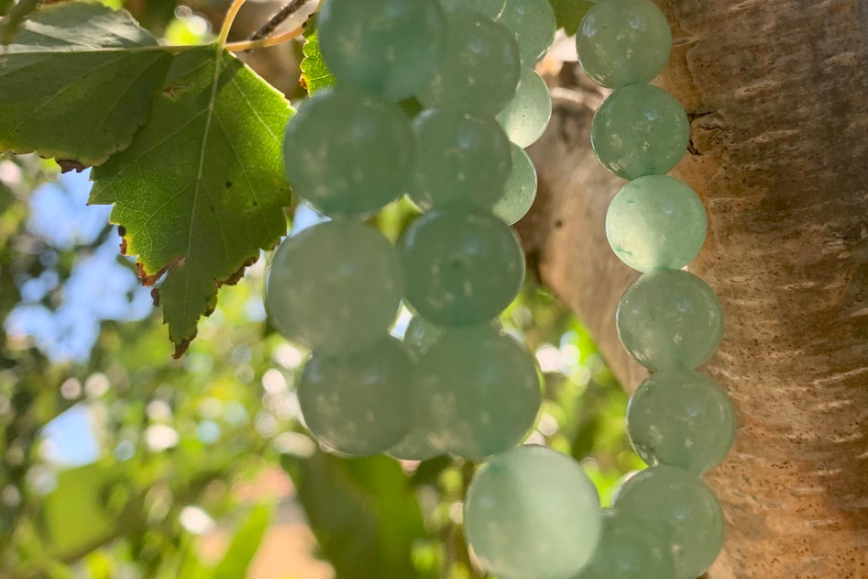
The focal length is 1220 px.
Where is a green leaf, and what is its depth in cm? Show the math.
Position in the image: (200, 184)
Endpoints: (176, 353), (225, 52)
Size in the image = sqrt((225 - 176)^2 + (353 - 52)^2) = 305 px
Real size ≈ 3.1 cm
Depth = focal length * real size / size in the image = 1220 * 3.1 / 305 = 12.4 cm
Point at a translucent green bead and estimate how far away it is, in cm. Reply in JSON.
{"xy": [477, 392], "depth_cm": 8.6}
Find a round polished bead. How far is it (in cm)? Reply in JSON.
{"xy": [532, 517], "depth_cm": 8.5}
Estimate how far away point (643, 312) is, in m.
0.10
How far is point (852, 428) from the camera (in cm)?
10.9
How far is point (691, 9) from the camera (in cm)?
10.9
